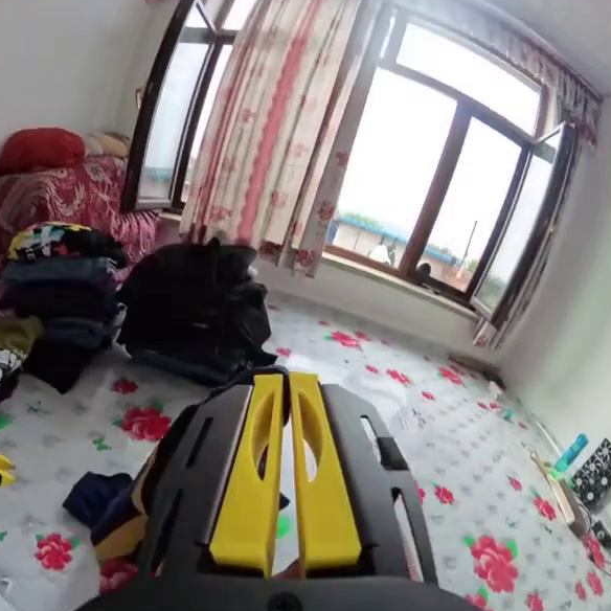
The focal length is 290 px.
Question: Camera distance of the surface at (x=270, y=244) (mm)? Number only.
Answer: 1886

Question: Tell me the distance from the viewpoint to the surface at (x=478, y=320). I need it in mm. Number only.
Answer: 2083

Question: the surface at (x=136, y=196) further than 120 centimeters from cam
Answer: Yes.

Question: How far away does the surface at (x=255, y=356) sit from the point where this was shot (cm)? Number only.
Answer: 95

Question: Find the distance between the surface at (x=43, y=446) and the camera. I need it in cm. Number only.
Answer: 50

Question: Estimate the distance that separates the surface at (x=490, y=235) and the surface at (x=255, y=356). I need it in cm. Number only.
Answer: 210

